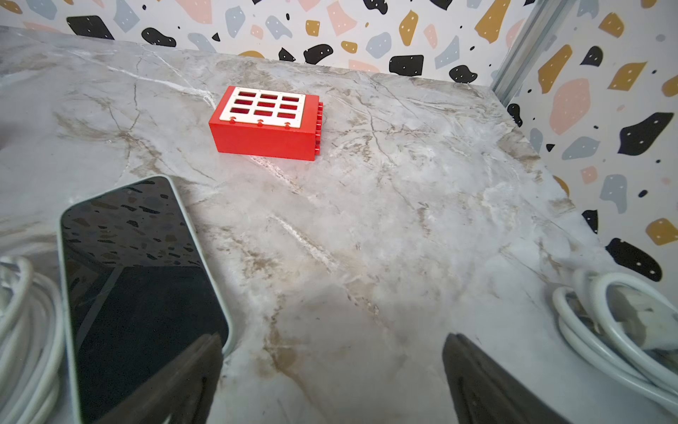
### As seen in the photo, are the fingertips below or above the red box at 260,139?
below

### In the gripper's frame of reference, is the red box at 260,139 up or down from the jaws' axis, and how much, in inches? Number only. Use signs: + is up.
1.7

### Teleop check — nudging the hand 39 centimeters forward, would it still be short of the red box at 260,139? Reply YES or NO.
NO

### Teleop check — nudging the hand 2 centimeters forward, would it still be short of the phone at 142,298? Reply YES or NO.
YES

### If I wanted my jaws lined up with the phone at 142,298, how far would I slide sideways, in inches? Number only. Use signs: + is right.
-4.6

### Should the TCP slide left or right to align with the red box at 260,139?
left

